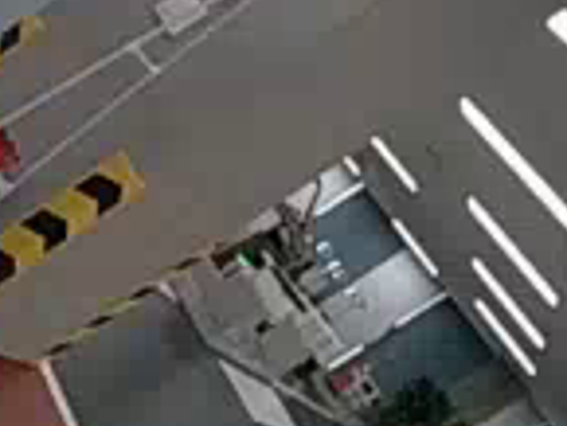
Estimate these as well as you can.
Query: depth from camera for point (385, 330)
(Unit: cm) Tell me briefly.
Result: Estimated at 1467 cm.
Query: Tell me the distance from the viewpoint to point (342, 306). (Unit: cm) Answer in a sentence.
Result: I'd estimate 1461 cm.
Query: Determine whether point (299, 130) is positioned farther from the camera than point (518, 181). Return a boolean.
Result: false
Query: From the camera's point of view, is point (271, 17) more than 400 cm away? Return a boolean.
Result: false
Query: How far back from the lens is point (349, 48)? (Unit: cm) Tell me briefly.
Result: Around 246 cm.
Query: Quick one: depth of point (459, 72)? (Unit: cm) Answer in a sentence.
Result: It's 301 cm away.
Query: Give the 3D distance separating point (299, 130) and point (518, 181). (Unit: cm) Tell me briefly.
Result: Looks like 477 cm.
